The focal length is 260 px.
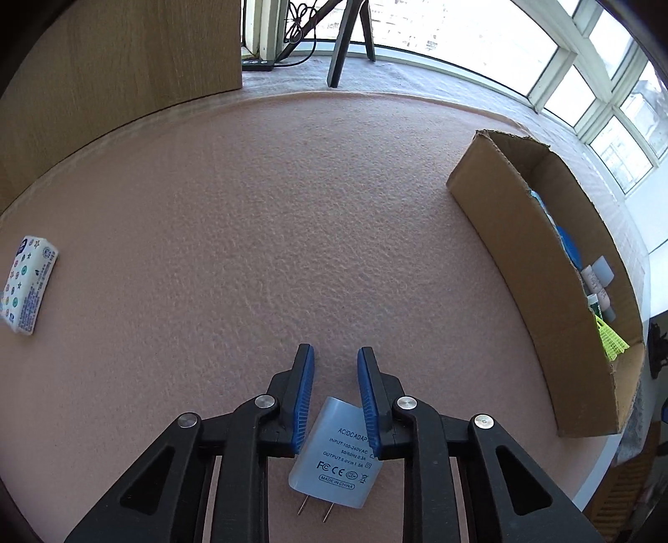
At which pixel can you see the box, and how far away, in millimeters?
(501, 234), 159 millimeters

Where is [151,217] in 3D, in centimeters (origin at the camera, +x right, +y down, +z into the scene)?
(-13.0, -4.8, 14.3)

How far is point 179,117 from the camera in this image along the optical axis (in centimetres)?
19.6

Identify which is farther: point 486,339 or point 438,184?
point 438,184

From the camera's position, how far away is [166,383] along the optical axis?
10.8 cm

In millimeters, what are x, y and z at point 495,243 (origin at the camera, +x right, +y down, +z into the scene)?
(122, -32, 167)

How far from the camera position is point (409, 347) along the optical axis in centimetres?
13.9

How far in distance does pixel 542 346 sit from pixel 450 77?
0.589 metres

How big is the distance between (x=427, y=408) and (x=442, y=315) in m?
0.089

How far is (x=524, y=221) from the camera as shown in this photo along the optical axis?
134mm

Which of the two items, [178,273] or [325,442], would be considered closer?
[325,442]

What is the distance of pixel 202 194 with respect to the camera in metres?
0.157

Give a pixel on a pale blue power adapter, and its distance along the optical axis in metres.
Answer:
[335, 463], 0.086 metres

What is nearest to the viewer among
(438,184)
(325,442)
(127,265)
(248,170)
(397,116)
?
(325,442)

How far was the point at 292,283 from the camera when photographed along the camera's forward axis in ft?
0.467

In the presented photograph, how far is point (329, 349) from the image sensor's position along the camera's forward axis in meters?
0.131

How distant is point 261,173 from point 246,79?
0.691 ft

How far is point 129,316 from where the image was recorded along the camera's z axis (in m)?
0.116

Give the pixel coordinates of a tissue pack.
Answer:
[26,283]

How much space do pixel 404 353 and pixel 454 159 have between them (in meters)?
0.209
